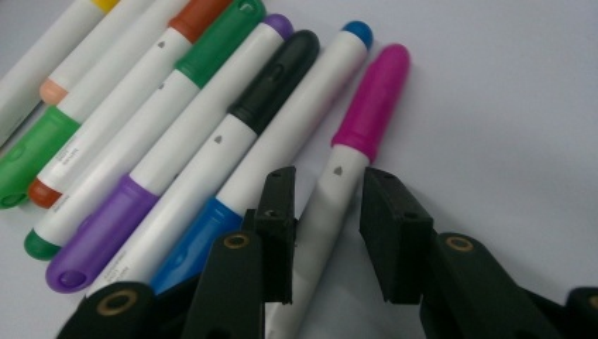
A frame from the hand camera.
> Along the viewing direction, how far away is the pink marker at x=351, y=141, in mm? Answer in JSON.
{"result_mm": 113}
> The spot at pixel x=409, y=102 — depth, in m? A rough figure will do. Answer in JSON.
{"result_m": 0.13}
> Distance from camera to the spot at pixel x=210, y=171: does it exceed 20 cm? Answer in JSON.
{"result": false}
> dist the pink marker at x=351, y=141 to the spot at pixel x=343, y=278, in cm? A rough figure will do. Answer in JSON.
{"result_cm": 5}
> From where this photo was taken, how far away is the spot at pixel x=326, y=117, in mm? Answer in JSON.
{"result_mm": 128}
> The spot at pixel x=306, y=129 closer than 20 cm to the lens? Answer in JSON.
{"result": true}
